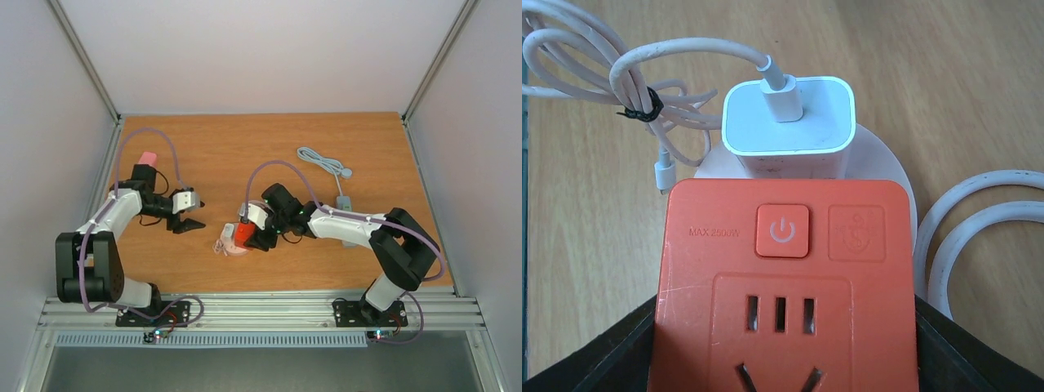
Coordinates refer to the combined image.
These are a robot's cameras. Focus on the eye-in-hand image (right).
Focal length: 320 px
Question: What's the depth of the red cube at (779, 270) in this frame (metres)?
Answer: approximately 0.072 m

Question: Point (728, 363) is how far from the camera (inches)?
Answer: approximately 2.7 in

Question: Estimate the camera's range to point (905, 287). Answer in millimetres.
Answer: approximately 69 mm

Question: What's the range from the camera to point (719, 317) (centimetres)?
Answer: approximately 7.1 cm

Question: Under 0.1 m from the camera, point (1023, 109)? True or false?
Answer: false

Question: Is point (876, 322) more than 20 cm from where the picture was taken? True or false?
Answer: false

